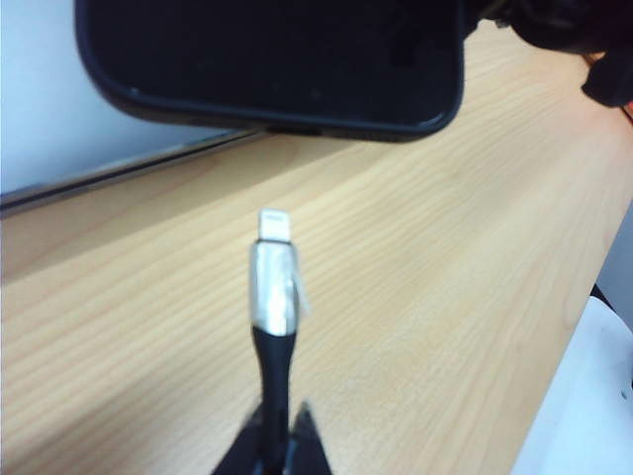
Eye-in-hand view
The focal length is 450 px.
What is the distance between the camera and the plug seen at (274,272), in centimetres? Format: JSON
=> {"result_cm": 8.6}
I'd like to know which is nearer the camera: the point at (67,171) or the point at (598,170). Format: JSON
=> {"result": "point at (67,171)"}
